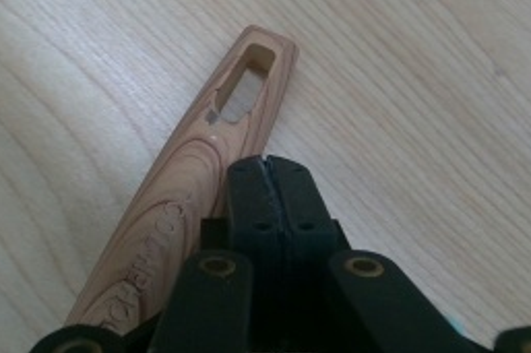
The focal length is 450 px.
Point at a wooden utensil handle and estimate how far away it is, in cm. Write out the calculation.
Pixel: (155, 238)
Edges: (154, 166), (218, 207)
Span in pixels = √((218 - 154)² + (207 - 166)²) = 76 px
True span ≈ 1.6 cm
Depth = focal length · true span / span in pixels = 450 · 1.6 / 76 = 9.5 cm
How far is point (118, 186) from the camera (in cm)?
11.7
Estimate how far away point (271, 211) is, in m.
0.08
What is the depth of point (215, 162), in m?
0.09
